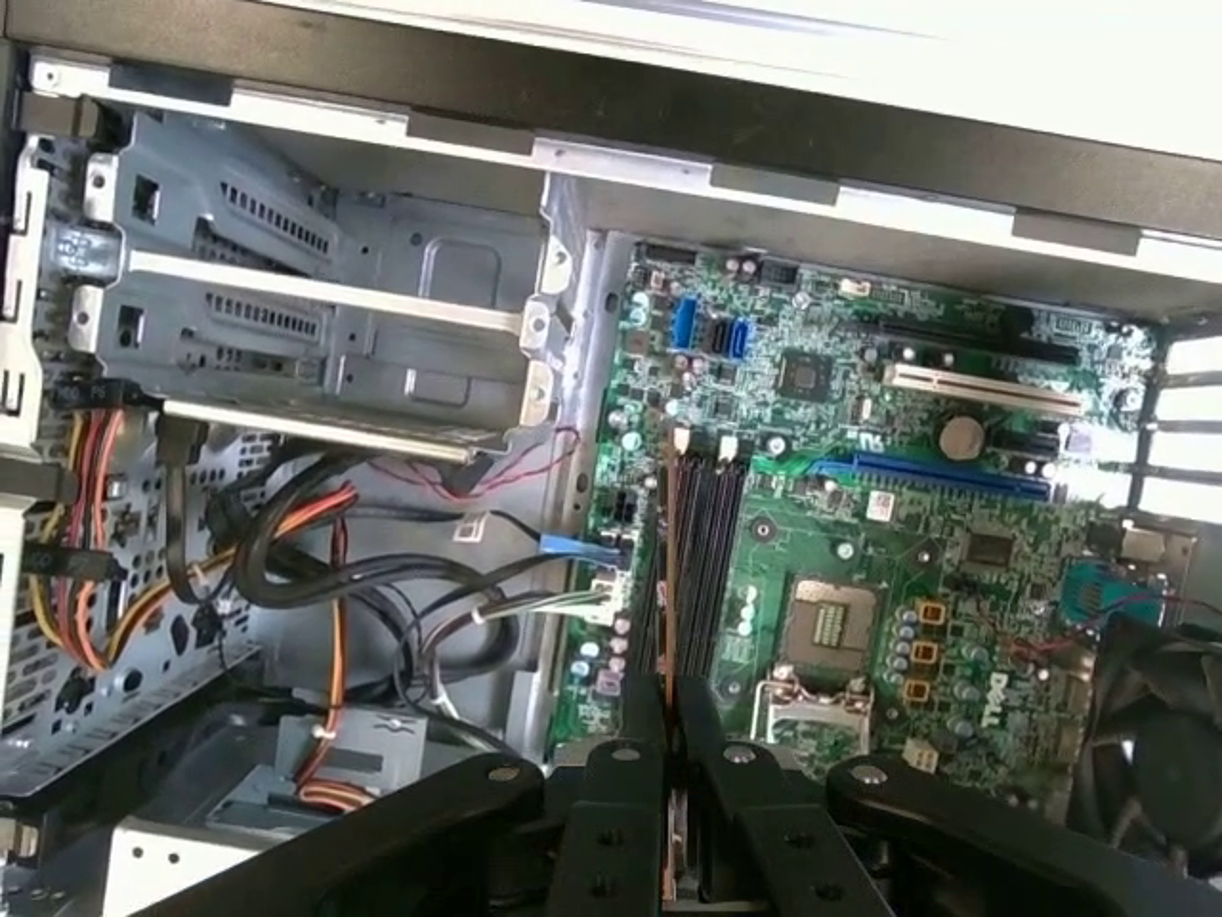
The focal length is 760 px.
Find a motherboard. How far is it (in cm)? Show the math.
Location: (875, 467)
Opposite edges: (595, 489), (1121, 573)
Span in the image = √((1121 - 595)² + (573 - 489)²) = 533 px
True span ≈ 23.7 cm
Distance = focal length × true span / span in the image = 760 × 23.7 / 533 = 33.8 cm
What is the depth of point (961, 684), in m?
0.348
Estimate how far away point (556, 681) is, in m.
0.358
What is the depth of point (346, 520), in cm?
35.2
